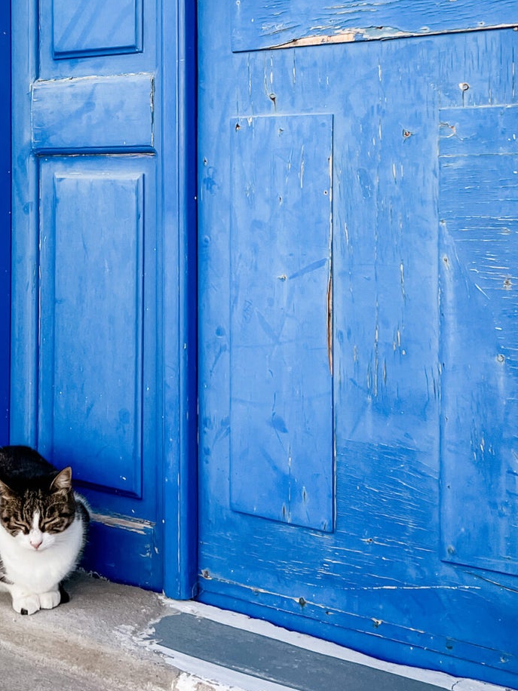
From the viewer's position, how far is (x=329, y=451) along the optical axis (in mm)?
2077

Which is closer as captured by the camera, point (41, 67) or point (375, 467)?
point (375, 467)

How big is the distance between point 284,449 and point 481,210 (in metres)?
0.61

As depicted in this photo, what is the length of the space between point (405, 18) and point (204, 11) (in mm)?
451

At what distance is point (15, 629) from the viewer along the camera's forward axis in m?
2.18

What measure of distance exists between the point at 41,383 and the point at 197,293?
0.50 meters

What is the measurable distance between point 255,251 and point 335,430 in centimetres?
37

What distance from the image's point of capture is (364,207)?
1.97 metres

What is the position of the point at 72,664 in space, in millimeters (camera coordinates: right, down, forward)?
(-347, 581, 2085)

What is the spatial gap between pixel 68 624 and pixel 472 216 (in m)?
1.08

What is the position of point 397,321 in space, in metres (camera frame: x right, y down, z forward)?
(0.25, -0.05, 1.97)

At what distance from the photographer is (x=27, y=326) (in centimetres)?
248

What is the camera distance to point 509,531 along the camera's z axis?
1892 millimetres

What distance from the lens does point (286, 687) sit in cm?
193

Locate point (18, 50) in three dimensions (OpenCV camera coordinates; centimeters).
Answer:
(-55, -68, 241)

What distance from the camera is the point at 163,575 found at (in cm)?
232

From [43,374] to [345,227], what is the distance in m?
0.85

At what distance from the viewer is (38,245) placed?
8.01ft

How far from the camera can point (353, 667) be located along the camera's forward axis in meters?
2.01
